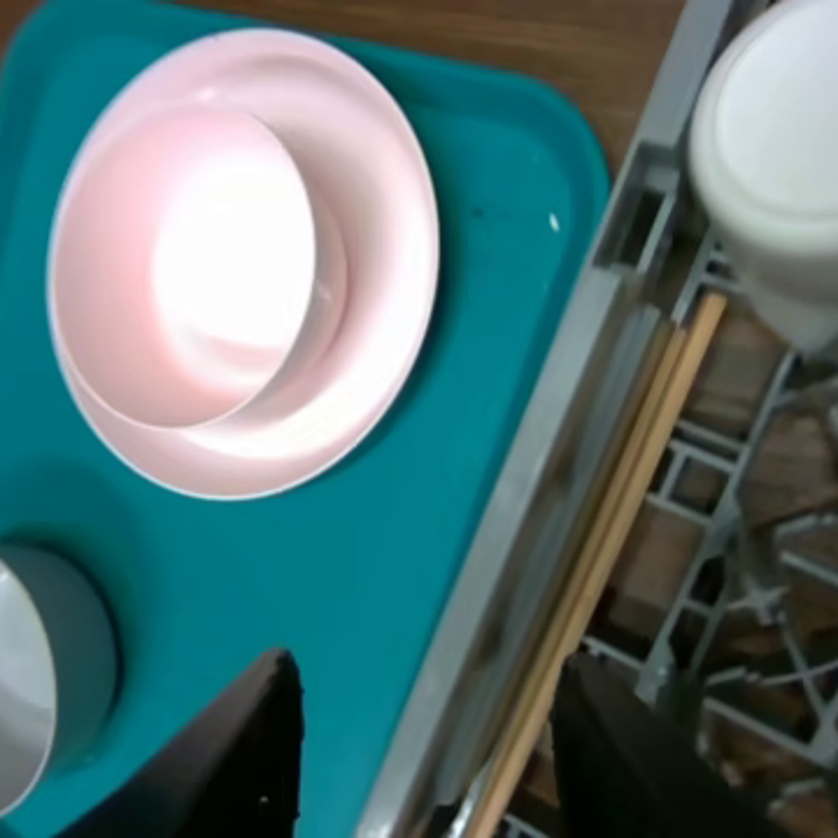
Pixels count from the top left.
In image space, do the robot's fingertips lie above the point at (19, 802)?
yes
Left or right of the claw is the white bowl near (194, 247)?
left
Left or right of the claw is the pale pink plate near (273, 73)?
left
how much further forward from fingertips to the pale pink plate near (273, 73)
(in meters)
0.252 m
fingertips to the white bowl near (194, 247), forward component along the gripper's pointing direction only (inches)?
9.8 in
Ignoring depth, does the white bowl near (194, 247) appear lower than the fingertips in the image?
no
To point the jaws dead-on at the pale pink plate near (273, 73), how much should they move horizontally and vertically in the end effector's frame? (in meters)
0.061 m to the left; 0.071 m up
